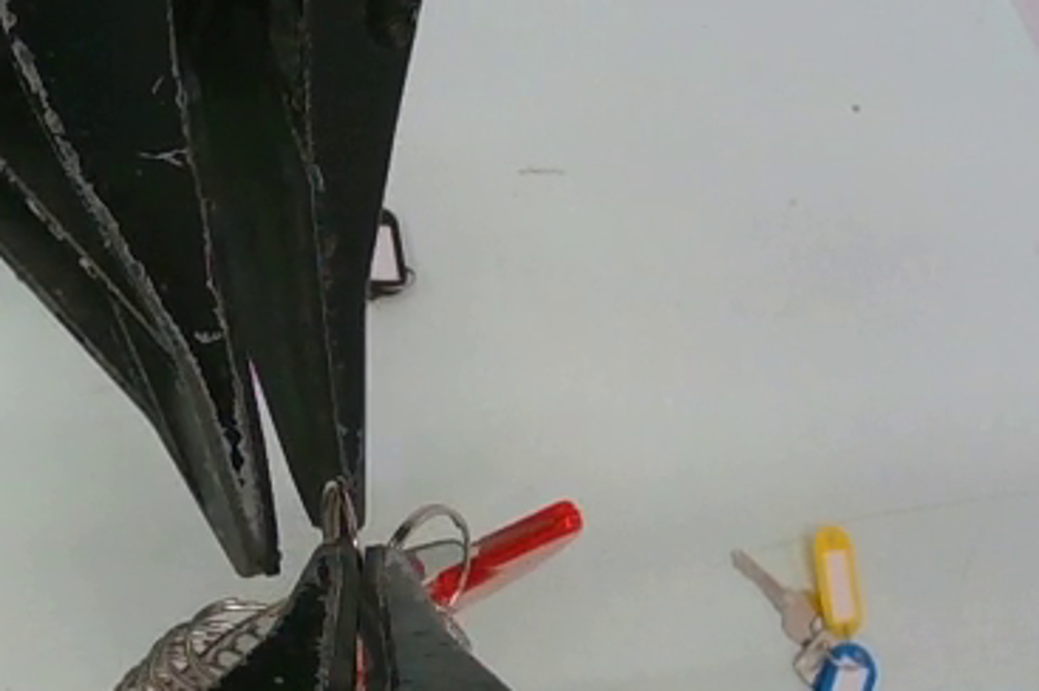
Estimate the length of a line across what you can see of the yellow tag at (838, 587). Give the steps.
Real span ~ 4.7 cm
Endpoints: (830, 527), (845, 636)
Apparent span = sqrt((845 - 830)**2 + (636 - 527)**2) = 110 px
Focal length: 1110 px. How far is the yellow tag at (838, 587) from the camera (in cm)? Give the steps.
Depth = focal length * real span / apparent span = 1110 * 4.7 / 110 = 47.4 cm
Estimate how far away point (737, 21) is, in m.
0.625
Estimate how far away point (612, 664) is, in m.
0.441
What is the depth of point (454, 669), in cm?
9.9
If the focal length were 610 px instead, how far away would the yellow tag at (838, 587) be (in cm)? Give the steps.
Depth = focal length * real span / apparent span = 610 * 4.7 / 110 = 26.1 cm
